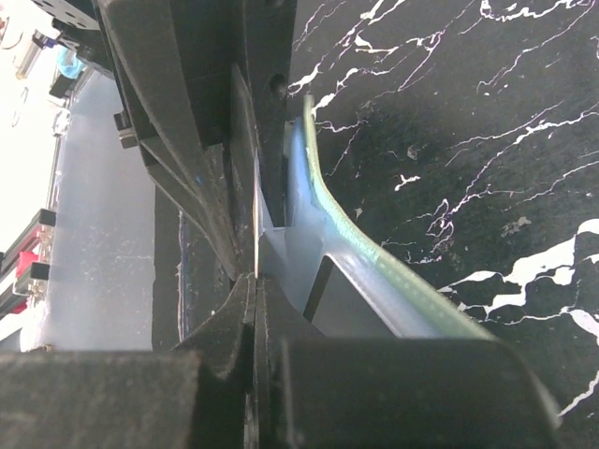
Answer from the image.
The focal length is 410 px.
1. What's the depth to the spot at (x=279, y=133) in cm?
16.9
2. Which is nearer to us in this shot, the spot at (x=209, y=125) or the spot at (x=323, y=21)?
spot at (x=209, y=125)
3. Compared with the spot at (x=233, y=98), is the spot at (x=57, y=76) closer to the camera?
No.
4. Could you check which is nearer to the camera, the spot at (x=223, y=321) or the spot at (x=81, y=187)?
spot at (x=223, y=321)
5. What distance separates the spot at (x=57, y=76) from the spot at (x=233, y=98) in cm?
96.6
